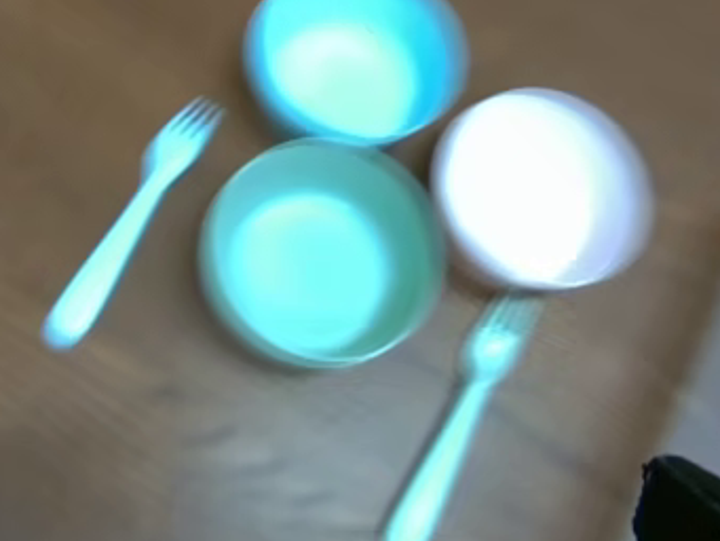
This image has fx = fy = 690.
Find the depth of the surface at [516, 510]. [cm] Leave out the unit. 38.2
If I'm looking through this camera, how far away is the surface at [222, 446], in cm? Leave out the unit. 35.3
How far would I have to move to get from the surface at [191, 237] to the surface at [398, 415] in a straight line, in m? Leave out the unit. 0.151
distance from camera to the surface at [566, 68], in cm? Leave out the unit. 47.9
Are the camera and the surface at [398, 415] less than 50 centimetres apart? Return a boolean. True
